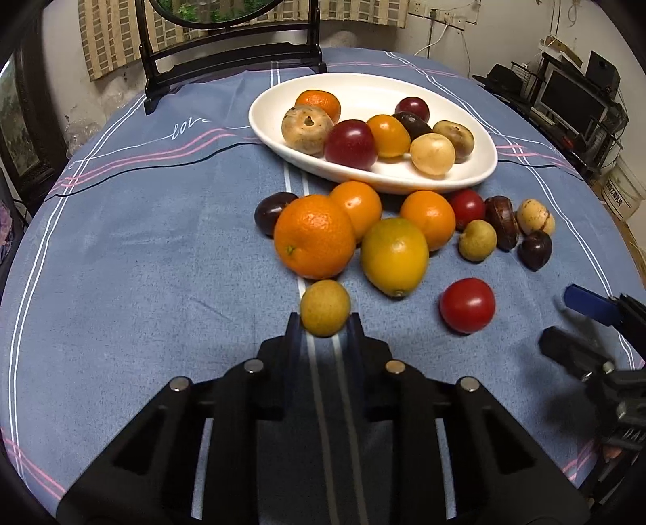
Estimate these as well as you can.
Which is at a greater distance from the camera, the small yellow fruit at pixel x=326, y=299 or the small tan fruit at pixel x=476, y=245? The small tan fruit
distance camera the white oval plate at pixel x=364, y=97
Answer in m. 0.276 m
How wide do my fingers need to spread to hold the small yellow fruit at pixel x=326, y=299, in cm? 2.4 cm
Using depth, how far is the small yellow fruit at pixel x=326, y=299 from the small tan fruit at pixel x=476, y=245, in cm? 10.5 cm
